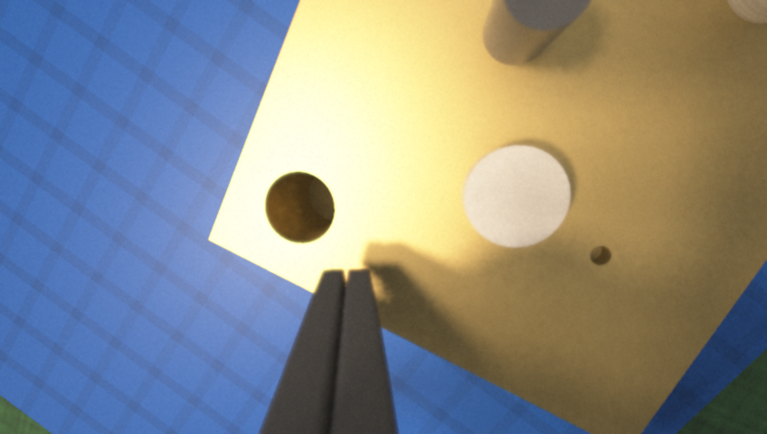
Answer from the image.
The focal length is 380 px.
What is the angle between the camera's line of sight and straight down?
12°.
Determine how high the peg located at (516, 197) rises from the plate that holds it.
1 centimetre.
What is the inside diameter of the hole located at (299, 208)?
2 centimetres.
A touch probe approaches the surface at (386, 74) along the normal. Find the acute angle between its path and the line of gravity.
0°.
